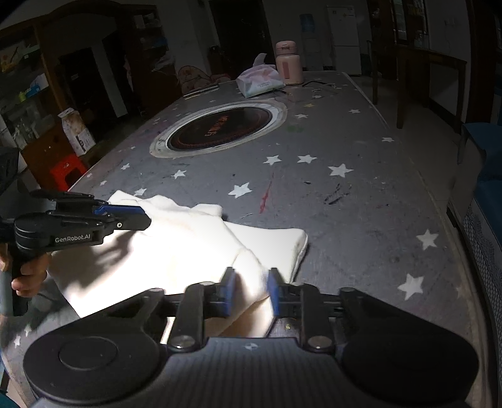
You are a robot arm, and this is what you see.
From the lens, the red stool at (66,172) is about 1.5 m away.
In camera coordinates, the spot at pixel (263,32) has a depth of 3.5 m.
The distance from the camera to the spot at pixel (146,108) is 3.4 m.
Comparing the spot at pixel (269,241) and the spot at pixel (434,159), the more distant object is the spot at pixel (434,159).
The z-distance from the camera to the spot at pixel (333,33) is 2.9 m.
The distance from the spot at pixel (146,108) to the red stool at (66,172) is 2.4 m.
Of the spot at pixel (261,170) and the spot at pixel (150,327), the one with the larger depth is the spot at pixel (261,170).
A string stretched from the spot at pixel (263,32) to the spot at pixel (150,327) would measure 5.0 m.
